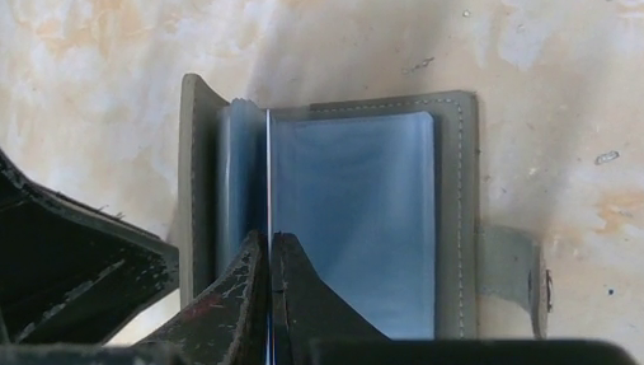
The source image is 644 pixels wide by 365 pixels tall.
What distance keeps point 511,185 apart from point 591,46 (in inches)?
1.75

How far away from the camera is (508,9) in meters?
0.167

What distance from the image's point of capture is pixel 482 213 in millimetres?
171

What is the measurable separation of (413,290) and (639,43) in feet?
0.309

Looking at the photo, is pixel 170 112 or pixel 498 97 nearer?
pixel 498 97

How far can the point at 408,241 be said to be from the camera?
17.6cm

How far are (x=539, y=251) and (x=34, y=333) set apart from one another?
0.495 ft

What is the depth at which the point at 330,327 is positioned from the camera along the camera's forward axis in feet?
0.280

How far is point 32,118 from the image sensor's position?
282mm

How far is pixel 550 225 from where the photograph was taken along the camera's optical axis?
0.531 ft

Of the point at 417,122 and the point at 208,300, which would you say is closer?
the point at 208,300

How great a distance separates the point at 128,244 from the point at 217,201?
0.180 ft

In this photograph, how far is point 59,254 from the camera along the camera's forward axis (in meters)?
0.163

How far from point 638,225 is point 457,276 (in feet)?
0.165

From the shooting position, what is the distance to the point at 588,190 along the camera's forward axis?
157 millimetres

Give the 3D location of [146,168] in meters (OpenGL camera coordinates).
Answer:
(-0.078, 0.006, -0.241)

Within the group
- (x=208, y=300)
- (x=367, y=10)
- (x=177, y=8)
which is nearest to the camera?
(x=208, y=300)

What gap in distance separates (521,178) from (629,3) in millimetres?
55

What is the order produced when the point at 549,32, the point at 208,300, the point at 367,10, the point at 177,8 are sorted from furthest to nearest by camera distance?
the point at 177,8, the point at 367,10, the point at 549,32, the point at 208,300

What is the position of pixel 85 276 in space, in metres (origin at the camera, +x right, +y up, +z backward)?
(-0.076, -0.030, -0.173)

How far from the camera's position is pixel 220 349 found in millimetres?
75

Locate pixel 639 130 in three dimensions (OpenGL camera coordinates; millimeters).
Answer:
(85, 14, -151)
